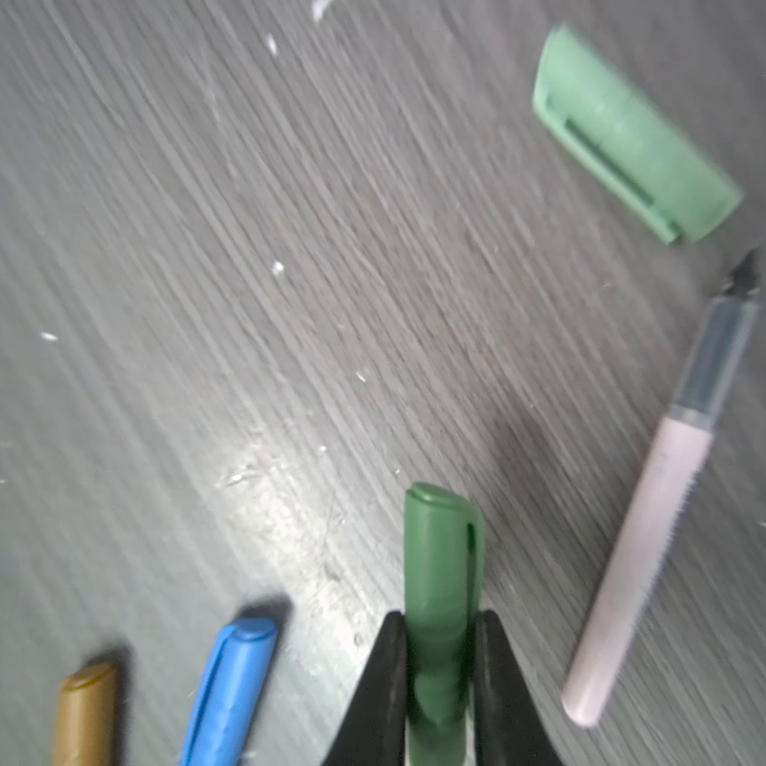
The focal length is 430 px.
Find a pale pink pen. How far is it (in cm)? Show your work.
Location: (678, 453)
Opposite edges: (577, 724), (753, 251)
Apparent size = √((753 − 577)² + (724 − 251)²) = 505 px
Real size ≈ 12.4 cm
Depth = focal length × real size ÷ apparent size = 430 × 12.4 ÷ 505 = 10.6 cm
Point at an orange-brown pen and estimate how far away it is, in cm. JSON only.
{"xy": [91, 687], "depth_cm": 12.5}
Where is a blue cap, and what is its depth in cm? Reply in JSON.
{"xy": [235, 671], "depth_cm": 11.9}
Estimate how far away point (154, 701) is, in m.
0.134
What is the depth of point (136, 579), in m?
0.131
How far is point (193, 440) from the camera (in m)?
0.127
